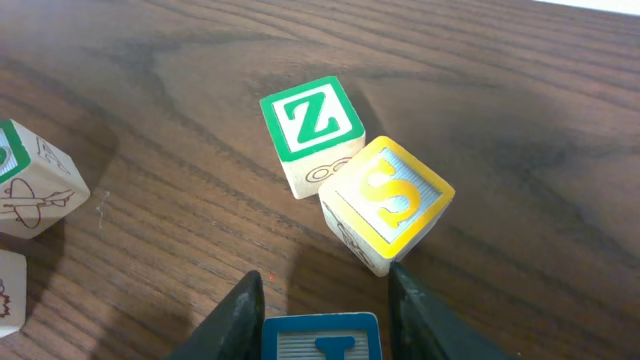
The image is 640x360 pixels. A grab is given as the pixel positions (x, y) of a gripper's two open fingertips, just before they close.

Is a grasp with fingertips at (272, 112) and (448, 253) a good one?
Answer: Yes

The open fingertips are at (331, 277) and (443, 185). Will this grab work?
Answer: Yes

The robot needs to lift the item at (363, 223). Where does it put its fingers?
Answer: [[256, 248], [415, 125]]

